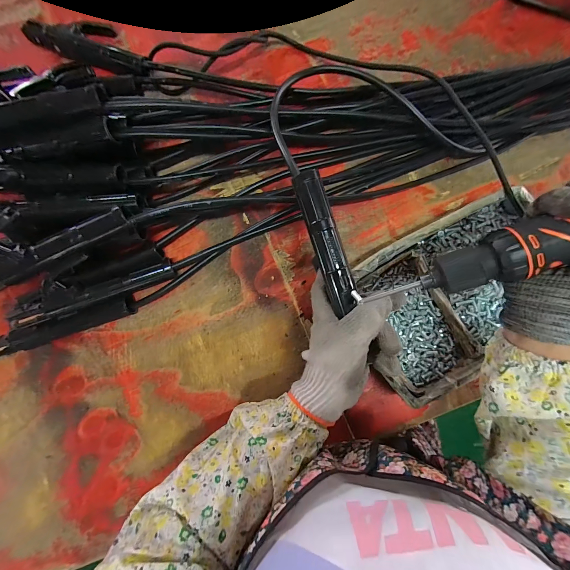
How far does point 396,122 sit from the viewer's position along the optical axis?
37.4 centimetres

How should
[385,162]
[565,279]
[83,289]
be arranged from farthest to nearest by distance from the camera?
1. [385,162]
2. [83,289]
3. [565,279]

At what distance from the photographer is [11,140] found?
299 mm

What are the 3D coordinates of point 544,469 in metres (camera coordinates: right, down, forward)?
(0.216, 0.154, 0.220)

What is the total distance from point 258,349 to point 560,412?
29.0 centimetres

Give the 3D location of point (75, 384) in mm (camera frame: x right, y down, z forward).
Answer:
(-288, 137, 361)

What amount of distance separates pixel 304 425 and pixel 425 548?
118 millimetres

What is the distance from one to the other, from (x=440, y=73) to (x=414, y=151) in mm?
141

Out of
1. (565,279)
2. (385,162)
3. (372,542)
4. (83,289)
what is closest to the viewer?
(372,542)

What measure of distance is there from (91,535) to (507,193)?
680mm

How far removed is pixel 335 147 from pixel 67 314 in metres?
0.428

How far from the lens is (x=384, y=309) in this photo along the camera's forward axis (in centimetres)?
25.9

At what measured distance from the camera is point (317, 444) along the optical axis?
10.19 inches

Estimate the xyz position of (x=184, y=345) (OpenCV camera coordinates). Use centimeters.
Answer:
(-13.7, 8.3, 36.2)

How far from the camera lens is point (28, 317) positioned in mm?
309

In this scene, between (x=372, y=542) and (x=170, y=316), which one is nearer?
(x=372, y=542)

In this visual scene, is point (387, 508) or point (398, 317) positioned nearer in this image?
point (387, 508)

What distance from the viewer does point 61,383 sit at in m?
0.363

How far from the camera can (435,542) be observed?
0.500ft

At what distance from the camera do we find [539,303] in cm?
18.7

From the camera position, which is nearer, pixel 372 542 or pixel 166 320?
pixel 372 542

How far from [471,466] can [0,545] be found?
1.932ft

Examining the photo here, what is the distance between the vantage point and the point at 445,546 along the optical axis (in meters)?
0.150
